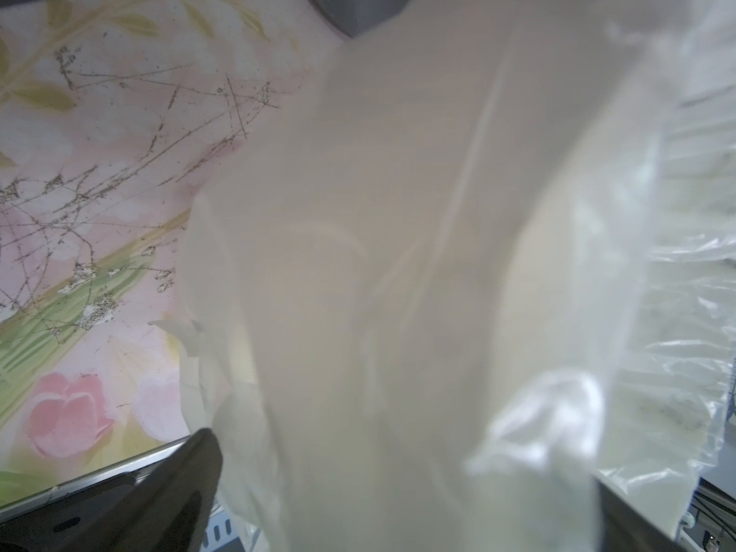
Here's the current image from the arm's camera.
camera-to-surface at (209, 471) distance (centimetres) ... 9.0
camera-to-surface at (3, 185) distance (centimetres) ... 20.7
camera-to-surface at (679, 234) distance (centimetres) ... 14.8
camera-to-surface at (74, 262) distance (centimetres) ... 23.2
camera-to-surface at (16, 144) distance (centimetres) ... 20.7
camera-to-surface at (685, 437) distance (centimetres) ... 16.2
